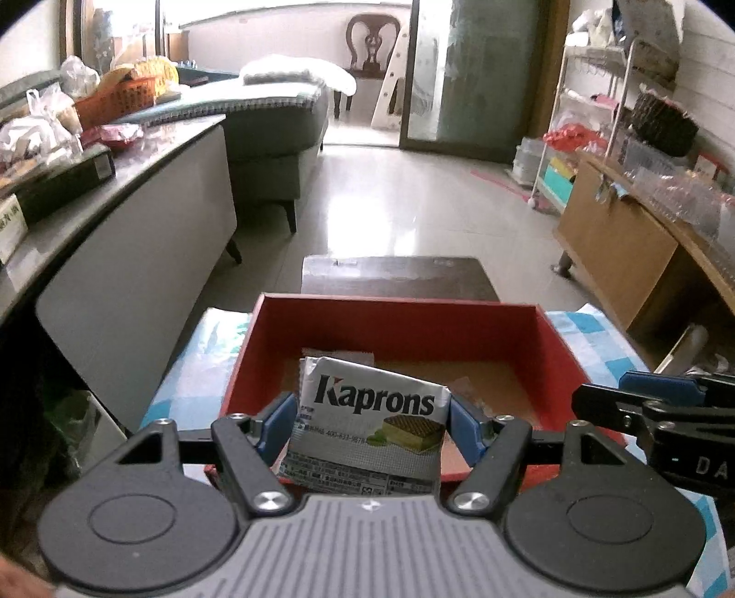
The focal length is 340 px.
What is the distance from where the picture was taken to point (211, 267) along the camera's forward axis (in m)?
0.658

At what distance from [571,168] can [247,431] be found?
126.9 cm

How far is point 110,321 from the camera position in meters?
0.337

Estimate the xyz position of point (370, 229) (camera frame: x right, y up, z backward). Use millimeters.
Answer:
(1, 281, -1028)

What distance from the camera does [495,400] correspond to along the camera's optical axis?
1.006 ft

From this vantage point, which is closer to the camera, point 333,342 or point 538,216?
point 333,342

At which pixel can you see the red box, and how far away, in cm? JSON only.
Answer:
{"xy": [394, 318], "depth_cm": 31.9}

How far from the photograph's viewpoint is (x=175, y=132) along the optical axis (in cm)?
50.8

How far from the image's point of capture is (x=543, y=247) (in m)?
1.027

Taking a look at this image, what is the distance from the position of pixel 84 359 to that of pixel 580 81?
1.656 m

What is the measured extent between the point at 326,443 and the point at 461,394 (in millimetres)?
209

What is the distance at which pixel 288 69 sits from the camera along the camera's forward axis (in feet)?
2.967

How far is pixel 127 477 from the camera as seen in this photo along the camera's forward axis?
5.7 centimetres

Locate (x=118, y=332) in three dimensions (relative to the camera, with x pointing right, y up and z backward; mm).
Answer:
(-326, -16, -356)

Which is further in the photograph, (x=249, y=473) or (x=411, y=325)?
(x=411, y=325)

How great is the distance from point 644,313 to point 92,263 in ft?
2.975

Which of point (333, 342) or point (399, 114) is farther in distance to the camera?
point (399, 114)

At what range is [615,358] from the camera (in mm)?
359
